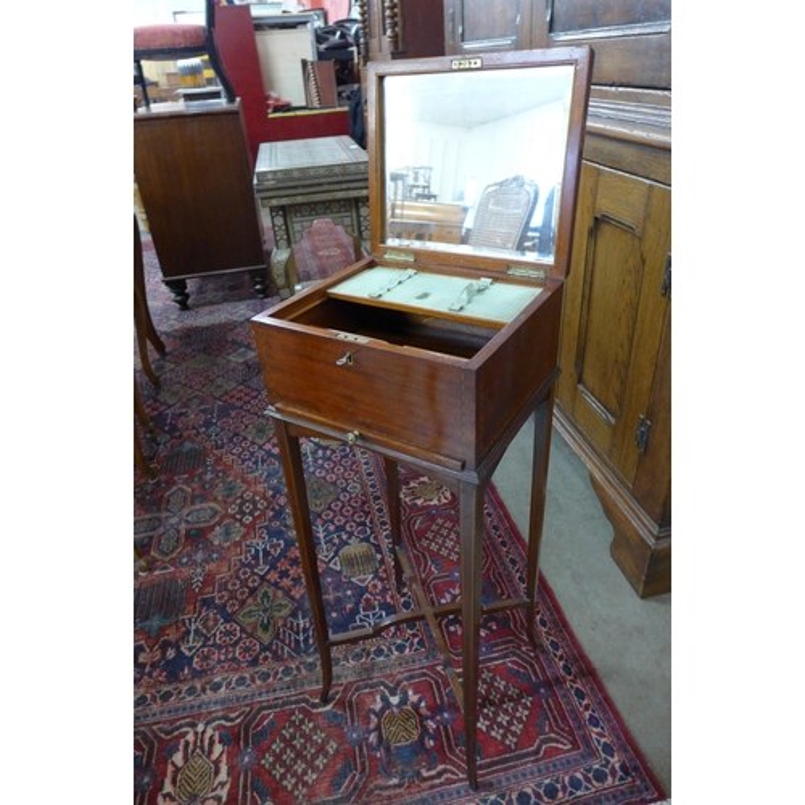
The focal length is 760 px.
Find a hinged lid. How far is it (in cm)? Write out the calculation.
Pixel: (478, 160)
Edge pixels: (414, 264), (551, 49)
Span in pixels = √((551 − 414)² + (264 − 49)²) = 255 px
True span ≈ 39.2 cm
Distance = focal length × true span ÷ span in pixels = 760 × 39.2 ÷ 255 = 116.8 cm
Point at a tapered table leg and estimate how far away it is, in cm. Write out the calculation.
Pixel: (472, 614)
Edge pixels: (472, 485), (472, 788)
Span in pixels = 788 − 485 = 303 px
True span ≈ 44.3 cm
Distance = focal length × true span ÷ span in pixels = 760 × 44.3 ÷ 303 = 111.1 cm
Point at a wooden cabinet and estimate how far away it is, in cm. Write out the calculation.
Pixel: (623, 363)
Edge pixels: (610, 169), (643, 594)
Span in pixels = √((643 − 610)² + (594 − 169)²) = 426 px
True span ≈ 95.1 cm
Distance = focal length × true span ÷ span in pixels = 760 × 95.1 ÷ 426 = 169.7 cm
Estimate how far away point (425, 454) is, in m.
1.056
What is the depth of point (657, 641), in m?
1.609
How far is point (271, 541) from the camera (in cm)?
196.6
